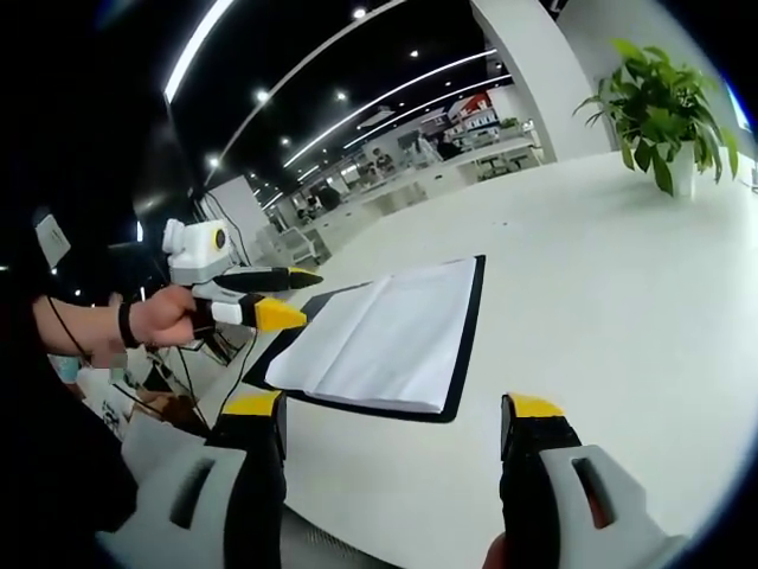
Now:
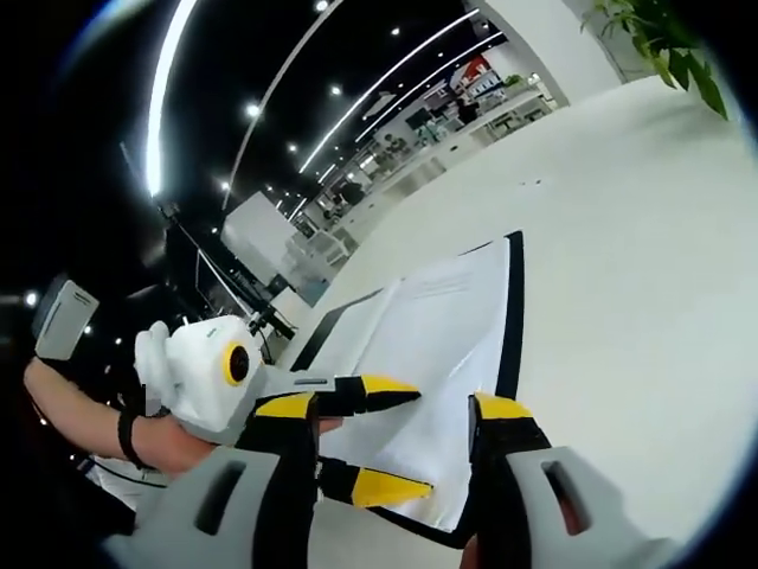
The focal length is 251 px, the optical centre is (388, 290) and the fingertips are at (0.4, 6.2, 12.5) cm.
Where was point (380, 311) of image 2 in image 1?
[372, 298]
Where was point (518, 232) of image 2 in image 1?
[482, 256]
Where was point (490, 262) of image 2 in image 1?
[460, 274]
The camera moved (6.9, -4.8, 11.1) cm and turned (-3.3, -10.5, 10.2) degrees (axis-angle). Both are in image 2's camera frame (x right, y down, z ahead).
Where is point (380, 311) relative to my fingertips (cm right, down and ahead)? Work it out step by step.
Same point in image 1: (372, 298)
Lens distortion: small
Without the rotation = (372, 298) rotated by (3.3, 10.5, -10.2) degrees = (418, 282)
Shift in x = 418 - 380 = 38 px
Pixels from centre = 418 - 388 = 30 px
Depth = (focal length · move right - pixels from centre · move ahead) / shift = (251 · 6.9 - 30 · 11.1) / 38 = (1731.9 - 333) / 38 = 1398.9 / 38 = 36.8 cm
Right of the camera = (x - centre x) · depth / focal length = (380 - 388) · 36.8 / 251 = -1.2 cm
Down from the camera = (y - centre y) · depth / focal length = (311 - 290) · 36.8 / 251 = 3.1 cm
Offset = (right, down, depth) - fingertips = (-1.2, 3.1, 36.8) - (0.4, 6.2, 12.5) = (-1.6, -3.1, 24.3) cm
Between the fingers? no
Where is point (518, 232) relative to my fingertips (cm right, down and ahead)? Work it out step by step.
Same point in image 1: (482, 256)
Lens distortion: too large to triangulate
Depth by eye ≈ 27.5 cm
Right of the camera ≈ 16.0 cm
Down from the camera ≈ -7.1 cm
Offset = (right, down, depth) - fingertips = (16.0, -7.1, 27.5) - (0.4, 6.2, 12.5) = (15.6, -13.3, 15.0) cm
Between the fingers? no
